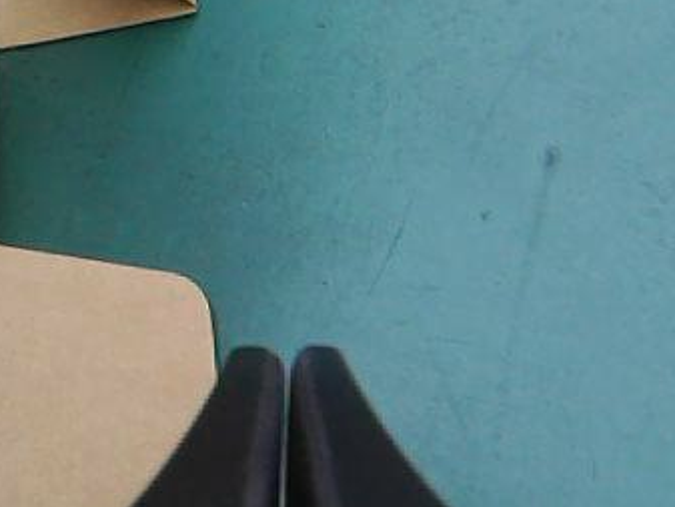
Q: depth from camera for point (237, 93)
[inches] Roughly is fine.
A: 17 inches
Q: distance from camera to point (375, 503)? [inches] Roughly is fine.
A: 3 inches
Q: Report the depth value at point (121, 25). [inches] Roughly is fine.
A: 18 inches
Q: i need the depth for point (359, 349)
[inches] Roughly is fine.
A: 16 inches
Q: Could you tell me how far apart point (237, 93) and point (665, 409) really are? [inches] Roughly is fine.
A: 9 inches
Q: distance camera point (651, 353)
[inches] Roughly is fine.
A: 16 inches
